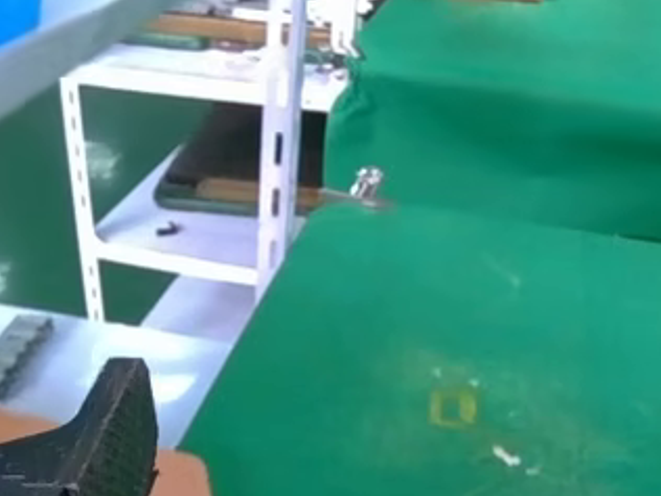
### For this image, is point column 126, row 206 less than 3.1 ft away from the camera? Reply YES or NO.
NO

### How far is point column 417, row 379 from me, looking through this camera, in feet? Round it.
2 ft

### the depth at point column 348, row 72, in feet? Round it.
4 ft

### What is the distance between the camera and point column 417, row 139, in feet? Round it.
4 ft

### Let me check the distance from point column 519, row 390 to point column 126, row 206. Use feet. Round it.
5 ft

